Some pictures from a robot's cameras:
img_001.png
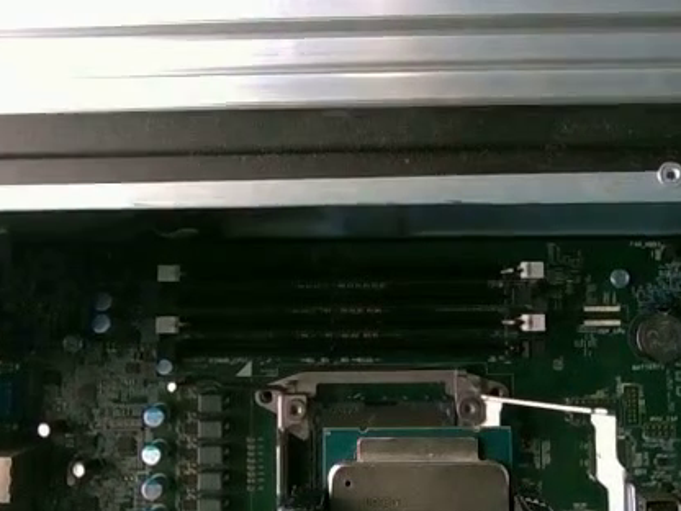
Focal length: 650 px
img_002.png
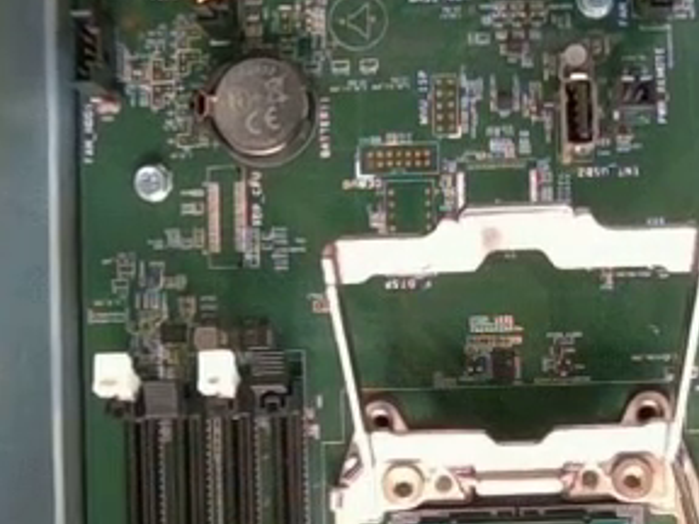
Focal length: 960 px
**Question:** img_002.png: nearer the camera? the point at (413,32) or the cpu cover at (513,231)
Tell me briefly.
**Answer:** The cpu cover at (513,231), it seems.

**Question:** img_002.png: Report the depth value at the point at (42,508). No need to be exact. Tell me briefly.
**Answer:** It's roughly 0.20m from the lens.

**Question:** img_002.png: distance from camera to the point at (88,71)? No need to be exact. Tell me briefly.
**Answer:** The depth is 0.21m.

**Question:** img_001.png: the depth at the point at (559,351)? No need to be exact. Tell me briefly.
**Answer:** I'd estimate 0.26m.

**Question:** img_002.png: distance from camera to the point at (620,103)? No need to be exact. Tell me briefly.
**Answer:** Close to 0.19m.

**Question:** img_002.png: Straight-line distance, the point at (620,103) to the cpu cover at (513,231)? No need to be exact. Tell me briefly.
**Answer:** Approximately 0.06m.

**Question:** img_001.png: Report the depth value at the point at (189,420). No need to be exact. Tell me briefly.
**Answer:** About 0.27m from the camera.

